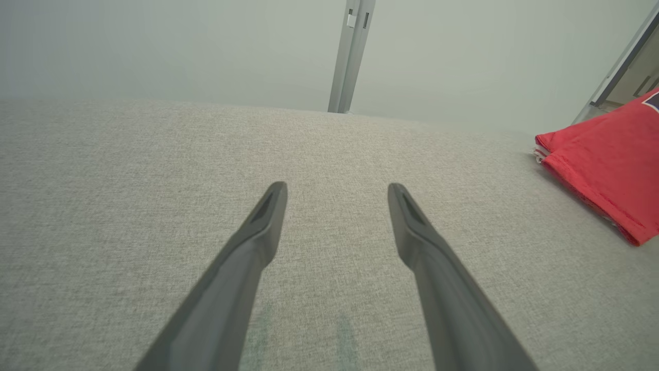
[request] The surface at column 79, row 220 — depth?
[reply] Roughly 166 millimetres
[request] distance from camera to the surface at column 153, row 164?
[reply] Roughly 222 millimetres
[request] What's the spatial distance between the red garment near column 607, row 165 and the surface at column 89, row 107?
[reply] Roughly 651 millimetres
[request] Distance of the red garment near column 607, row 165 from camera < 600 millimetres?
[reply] Yes
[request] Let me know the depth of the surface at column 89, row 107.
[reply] Roughly 290 millimetres
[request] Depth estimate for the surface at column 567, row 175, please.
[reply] Roughly 329 millimetres
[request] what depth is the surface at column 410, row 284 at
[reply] Roughly 177 millimetres
